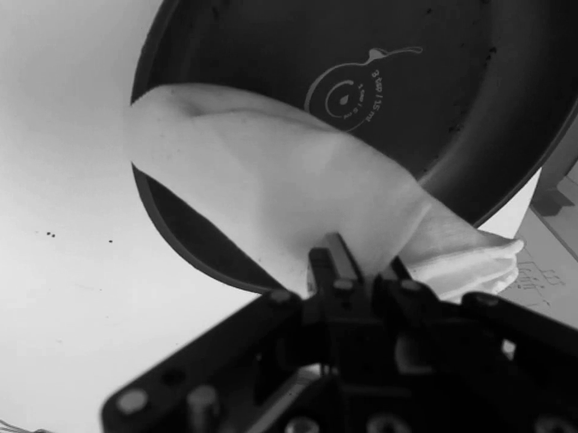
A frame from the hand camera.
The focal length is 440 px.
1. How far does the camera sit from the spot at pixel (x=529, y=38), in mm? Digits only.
322
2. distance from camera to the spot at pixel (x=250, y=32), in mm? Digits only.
273
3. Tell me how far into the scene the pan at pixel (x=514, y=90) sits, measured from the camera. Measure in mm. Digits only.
350
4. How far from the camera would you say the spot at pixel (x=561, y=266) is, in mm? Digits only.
1464
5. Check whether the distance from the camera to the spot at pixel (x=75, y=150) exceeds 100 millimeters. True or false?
True.
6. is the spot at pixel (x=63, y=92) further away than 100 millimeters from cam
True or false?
True.
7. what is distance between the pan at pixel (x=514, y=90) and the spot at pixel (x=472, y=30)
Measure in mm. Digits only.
62
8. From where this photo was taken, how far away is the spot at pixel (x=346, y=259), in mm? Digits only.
151
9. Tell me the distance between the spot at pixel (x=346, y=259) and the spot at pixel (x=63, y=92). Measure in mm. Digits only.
213
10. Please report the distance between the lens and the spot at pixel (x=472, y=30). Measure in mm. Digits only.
322
